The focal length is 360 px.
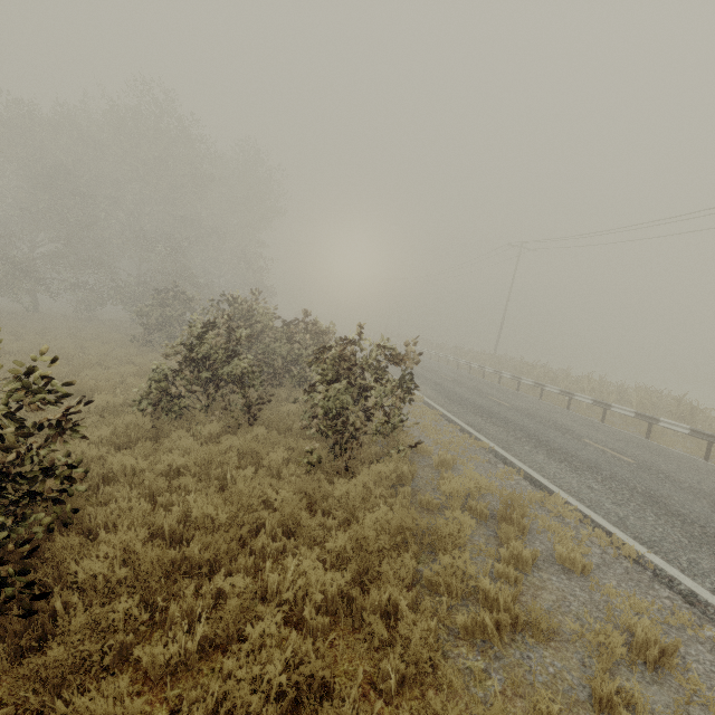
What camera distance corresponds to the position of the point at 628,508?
273 inches

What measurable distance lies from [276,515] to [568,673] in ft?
12.1

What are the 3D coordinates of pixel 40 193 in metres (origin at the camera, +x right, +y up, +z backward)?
(-18.94, 9.79, -21.38)

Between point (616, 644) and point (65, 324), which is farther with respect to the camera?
point (65, 324)

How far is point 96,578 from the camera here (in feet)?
13.1

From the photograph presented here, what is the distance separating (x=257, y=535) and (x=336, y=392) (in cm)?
303

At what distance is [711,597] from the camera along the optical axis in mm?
4715

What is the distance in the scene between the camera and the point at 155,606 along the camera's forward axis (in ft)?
12.1

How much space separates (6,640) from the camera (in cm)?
305

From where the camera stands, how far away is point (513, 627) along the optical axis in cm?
401

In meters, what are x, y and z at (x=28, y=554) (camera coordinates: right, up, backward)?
(-2.81, -1.68, -3.05)

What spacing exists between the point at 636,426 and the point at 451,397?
8340 millimetres

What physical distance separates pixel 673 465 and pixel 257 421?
11525 millimetres

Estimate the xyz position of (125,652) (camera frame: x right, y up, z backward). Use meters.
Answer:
(-2.16, -2.75, -3.33)

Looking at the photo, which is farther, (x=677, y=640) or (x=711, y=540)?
(x=711, y=540)

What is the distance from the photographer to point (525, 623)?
401cm

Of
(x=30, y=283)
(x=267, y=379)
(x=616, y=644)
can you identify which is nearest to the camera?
(x=616, y=644)

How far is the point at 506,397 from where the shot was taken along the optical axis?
17.7 metres

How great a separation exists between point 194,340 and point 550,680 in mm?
8563

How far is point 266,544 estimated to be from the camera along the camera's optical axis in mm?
4855

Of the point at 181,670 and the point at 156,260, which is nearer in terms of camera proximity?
the point at 181,670

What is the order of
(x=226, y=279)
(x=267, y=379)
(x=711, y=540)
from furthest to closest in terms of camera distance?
(x=226, y=279) > (x=267, y=379) > (x=711, y=540)

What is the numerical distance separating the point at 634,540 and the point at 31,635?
7.94 metres
